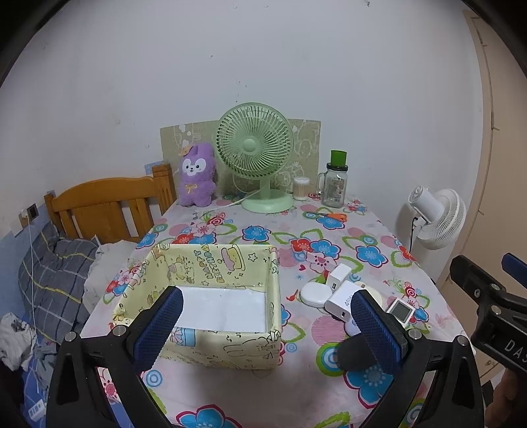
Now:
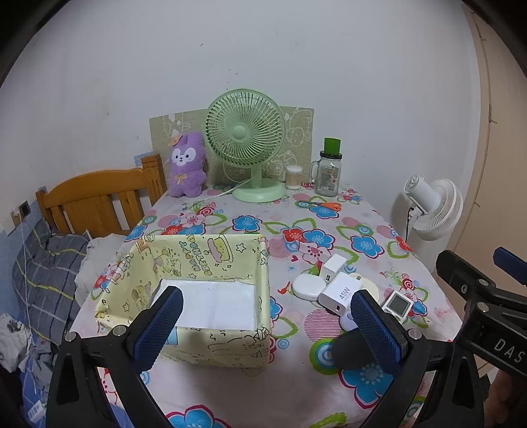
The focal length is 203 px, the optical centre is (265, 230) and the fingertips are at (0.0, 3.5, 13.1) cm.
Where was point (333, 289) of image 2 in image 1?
[338, 296]
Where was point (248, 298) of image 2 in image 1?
[258, 305]
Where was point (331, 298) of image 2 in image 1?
[337, 305]
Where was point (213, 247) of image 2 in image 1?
[226, 256]
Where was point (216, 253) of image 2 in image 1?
[229, 262]
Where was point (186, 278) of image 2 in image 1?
[198, 285]
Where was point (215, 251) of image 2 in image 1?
[228, 260]
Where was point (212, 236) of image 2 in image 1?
[225, 246]
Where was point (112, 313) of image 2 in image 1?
[129, 317]
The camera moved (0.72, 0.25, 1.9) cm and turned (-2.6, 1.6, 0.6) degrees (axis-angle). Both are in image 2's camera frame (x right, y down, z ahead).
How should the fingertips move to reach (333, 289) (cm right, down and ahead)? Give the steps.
In image 1: (338, 296)
Lens distortion: small
With the camera's turn undone = (338, 296) rotated by (2.6, -1.6, -0.6) degrees = (331, 285)
Parallax in y = 285 − 289 = -4 px, too small to triangulate
Depth by eye ≈ 27.3 cm
Right of the camera ≈ 9.7 cm
Down from the camera ≈ 8.5 cm
From the fingertips = (right, down, depth) − fingertips = (9.7, 8.5, 27.3) − (0.0, 3.5, 13.1) = (9.7, 5.0, 14.2) cm
Between the fingers? no
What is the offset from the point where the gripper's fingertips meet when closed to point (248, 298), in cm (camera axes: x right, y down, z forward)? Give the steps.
In image 1: (258, 305)
Lens distortion: small
With the camera's turn undone = (258, 305) rotated by (2.6, -1.6, -0.6) degrees = (253, 295)
Parallax in x = 253 − 248 = 5 px, too small to triangulate
Depth by eye ≈ 29.5 cm
Right of the camera ≈ -2.6 cm
Down from the camera ≈ 10.4 cm
From the fingertips = (right, down, depth) − fingertips = (-2.6, 10.4, 29.5) − (0.0, 3.5, 13.1) = (-2.6, 6.9, 16.4) cm
Between the fingers? no
